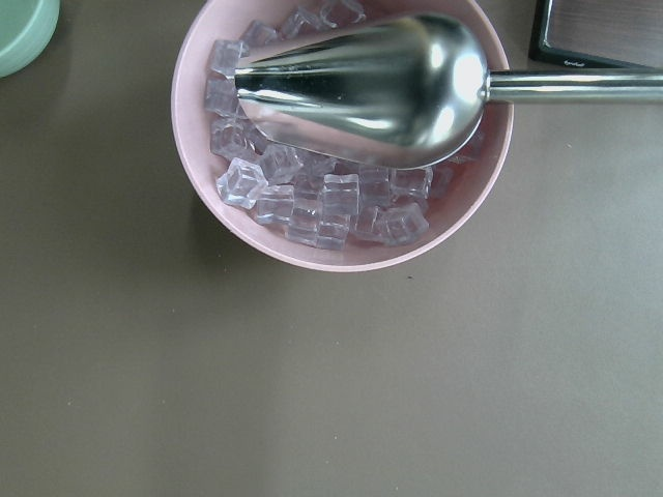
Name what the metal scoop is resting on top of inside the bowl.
clear cubes
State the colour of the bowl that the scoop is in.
pink
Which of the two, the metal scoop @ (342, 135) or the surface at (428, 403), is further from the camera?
surface at (428, 403)
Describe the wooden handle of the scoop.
The scoop's handle is not wooden; it is shiny metal.
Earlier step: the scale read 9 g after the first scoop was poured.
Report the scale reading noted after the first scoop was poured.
9 g
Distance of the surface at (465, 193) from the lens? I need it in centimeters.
29.2
